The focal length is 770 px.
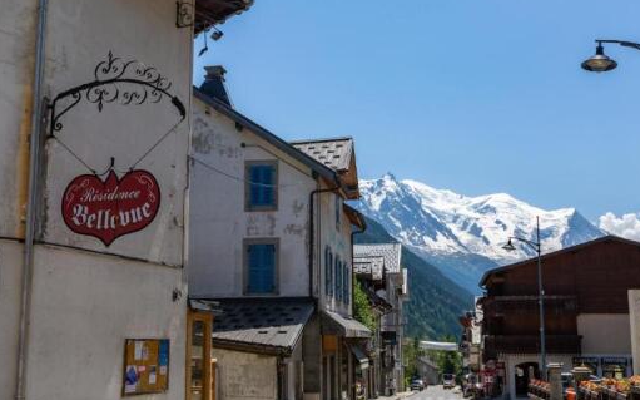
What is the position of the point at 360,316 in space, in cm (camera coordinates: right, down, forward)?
(211, 615, 4082)

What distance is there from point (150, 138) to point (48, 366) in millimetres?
5003

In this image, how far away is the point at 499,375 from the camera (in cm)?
6264

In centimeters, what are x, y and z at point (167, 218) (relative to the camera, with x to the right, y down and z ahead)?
(-305, 38, 1538)

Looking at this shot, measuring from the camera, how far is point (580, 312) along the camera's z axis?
5459cm

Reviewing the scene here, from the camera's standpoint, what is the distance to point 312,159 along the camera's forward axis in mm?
26457

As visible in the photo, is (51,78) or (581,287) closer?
(51,78)

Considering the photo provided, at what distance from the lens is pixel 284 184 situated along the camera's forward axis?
26911mm

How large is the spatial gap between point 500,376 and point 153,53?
174 feet

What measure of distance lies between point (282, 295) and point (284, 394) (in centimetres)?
399

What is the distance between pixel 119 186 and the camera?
13.6m

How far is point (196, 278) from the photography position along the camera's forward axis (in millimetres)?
26845

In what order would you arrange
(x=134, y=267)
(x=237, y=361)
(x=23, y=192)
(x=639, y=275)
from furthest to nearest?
(x=639, y=275), (x=237, y=361), (x=134, y=267), (x=23, y=192)

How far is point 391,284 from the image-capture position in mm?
76558

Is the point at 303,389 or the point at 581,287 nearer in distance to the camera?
the point at 303,389

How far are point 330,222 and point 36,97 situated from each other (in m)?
18.7

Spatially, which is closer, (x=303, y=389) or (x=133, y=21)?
(x=133, y=21)

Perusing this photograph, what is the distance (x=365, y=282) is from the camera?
54.0 meters

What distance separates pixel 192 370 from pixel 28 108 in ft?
24.7

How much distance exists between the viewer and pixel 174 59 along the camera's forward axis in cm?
1592

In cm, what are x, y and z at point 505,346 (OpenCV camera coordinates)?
(1310, 1037, 5498)

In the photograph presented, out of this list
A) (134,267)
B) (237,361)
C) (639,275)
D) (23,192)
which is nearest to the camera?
(23,192)

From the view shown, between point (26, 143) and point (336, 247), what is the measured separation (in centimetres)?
2048
